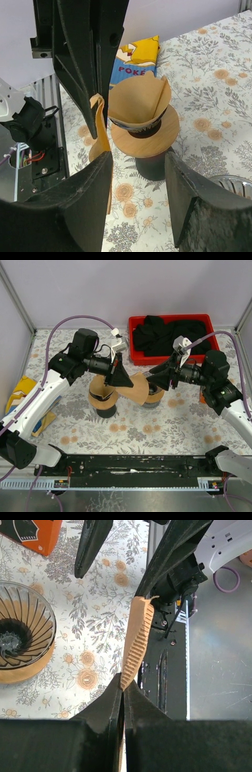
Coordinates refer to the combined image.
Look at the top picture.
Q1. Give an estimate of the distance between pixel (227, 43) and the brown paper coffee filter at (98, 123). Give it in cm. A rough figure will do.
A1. 65 centimetres.

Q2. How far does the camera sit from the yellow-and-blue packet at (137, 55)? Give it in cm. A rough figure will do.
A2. 71 centimetres.

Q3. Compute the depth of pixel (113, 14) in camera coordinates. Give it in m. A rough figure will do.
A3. 0.16 metres.

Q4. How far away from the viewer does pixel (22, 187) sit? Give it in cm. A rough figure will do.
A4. 55 centimetres.

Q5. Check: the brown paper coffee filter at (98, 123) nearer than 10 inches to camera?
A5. Yes.

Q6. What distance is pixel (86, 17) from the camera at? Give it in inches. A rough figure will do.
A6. 6 inches.

